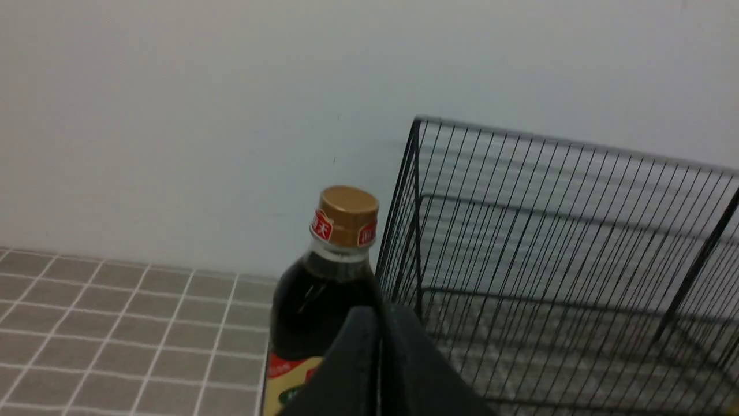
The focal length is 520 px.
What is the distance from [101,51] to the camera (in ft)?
1.68

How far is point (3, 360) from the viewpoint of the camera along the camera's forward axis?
0.45 metres

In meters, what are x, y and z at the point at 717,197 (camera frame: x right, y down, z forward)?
(0.399, -0.019, 0.604)

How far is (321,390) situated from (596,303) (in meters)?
0.65

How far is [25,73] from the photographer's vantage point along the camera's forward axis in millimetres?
517

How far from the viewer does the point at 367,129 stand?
21.74 inches

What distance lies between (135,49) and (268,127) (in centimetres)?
14.5

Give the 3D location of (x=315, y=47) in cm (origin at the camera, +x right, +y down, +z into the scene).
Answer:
(-5.6, -16.6, 51.9)

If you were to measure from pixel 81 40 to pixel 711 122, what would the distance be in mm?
655

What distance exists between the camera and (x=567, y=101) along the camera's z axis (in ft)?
1.81

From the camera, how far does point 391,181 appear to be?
576mm

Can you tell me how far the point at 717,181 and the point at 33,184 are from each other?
2.479ft

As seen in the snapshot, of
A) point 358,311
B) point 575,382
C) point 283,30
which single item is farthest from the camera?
point 575,382

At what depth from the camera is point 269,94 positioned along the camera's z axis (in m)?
0.53

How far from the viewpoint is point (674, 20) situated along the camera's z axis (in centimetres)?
52.5

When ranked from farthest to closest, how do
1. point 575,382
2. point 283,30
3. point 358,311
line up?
point 575,382 > point 283,30 > point 358,311

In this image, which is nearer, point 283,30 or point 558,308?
point 283,30

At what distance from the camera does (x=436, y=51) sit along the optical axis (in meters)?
0.53

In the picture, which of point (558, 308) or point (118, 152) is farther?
point (558, 308)

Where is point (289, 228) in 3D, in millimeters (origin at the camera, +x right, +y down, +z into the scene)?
(-94, 16, 596)

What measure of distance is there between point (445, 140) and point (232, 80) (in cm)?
22.9

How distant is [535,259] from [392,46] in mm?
300
